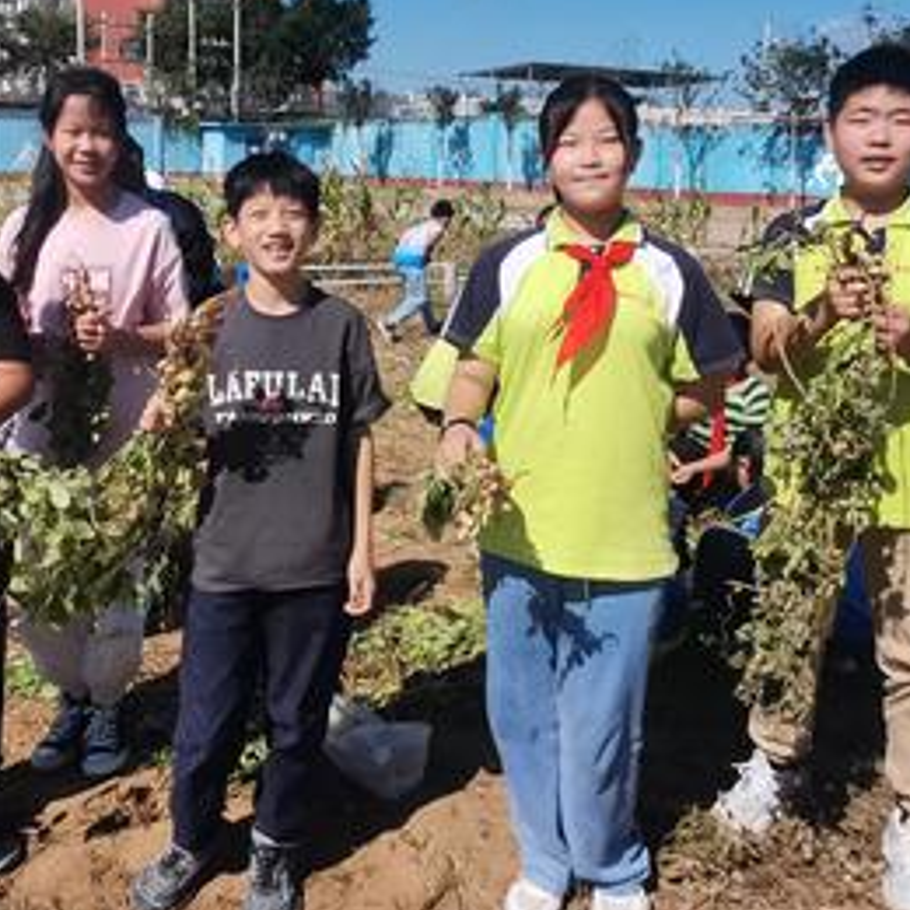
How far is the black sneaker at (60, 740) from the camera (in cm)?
348.6
